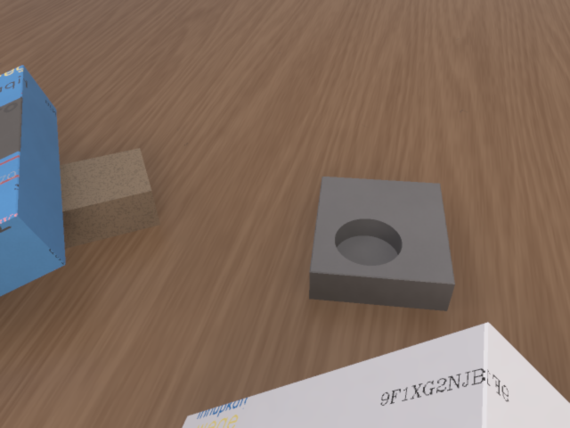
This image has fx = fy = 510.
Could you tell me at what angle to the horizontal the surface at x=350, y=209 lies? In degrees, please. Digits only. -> 0
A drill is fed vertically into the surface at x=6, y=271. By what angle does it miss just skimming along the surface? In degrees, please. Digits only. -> 0
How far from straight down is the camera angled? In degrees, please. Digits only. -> 49
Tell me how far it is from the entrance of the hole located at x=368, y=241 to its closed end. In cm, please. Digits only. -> 1.2
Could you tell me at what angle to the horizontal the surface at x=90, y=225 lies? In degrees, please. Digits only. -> 90
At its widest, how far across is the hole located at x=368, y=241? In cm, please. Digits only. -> 3.1
